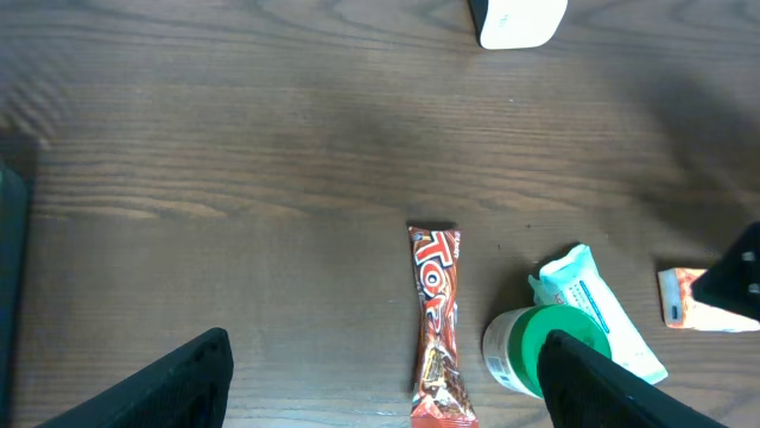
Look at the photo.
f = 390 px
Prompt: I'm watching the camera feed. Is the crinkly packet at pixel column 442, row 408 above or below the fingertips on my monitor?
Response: below

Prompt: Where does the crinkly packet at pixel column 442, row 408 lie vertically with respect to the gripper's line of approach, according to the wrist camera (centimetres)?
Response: 18.8 down

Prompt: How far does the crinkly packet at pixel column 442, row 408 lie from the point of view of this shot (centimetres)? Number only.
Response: 29.1

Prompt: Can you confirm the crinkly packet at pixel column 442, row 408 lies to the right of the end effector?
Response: yes

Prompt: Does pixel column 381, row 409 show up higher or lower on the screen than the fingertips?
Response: lower

